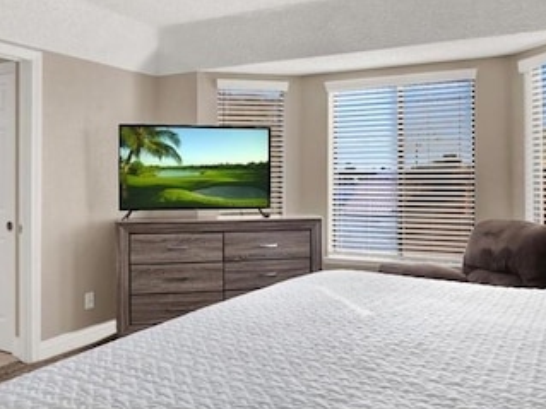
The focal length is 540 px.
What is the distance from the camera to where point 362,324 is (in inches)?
61.8

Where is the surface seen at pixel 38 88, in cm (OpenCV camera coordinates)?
(-165, -83, 393)

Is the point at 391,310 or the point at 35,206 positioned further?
the point at 35,206

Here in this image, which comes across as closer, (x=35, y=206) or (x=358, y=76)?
(x=35, y=206)

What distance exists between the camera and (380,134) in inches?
186

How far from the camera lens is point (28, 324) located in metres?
4.02

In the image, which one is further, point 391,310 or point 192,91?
point 192,91

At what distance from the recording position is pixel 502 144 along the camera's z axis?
416cm

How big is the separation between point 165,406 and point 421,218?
3810mm

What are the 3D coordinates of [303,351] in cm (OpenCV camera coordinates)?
(8, 36, 135)

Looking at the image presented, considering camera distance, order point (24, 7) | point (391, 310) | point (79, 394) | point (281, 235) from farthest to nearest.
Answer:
point (281, 235)
point (24, 7)
point (391, 310)
point (79, 394)

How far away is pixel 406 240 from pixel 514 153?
117cm

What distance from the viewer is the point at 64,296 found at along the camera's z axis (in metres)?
4.22

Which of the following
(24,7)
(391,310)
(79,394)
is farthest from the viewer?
(24,7)

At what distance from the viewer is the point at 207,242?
4.18 m

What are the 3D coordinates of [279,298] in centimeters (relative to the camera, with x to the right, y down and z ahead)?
(3, 32, 187)

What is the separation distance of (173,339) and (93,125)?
3257mm

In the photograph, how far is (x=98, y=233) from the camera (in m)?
4.47

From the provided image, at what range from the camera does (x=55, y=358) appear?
4134mm

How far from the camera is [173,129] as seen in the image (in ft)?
14.0

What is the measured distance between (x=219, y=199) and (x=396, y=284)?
8.05 ft

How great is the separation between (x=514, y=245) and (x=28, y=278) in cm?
333

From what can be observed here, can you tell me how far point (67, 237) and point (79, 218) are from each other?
172mm
